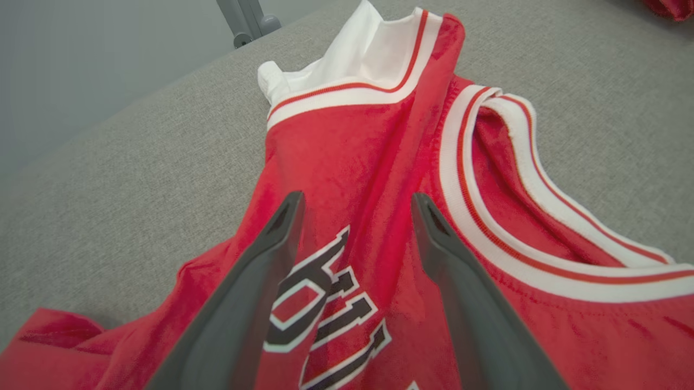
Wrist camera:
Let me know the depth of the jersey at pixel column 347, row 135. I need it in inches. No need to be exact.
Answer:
5 in
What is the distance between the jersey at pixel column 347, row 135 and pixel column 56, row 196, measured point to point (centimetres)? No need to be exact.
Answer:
23 cm
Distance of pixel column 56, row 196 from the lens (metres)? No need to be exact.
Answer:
0.19 m
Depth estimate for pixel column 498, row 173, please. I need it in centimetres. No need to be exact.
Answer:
14 cm
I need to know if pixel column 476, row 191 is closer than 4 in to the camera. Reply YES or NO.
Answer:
NO
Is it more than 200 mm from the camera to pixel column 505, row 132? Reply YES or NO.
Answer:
NO
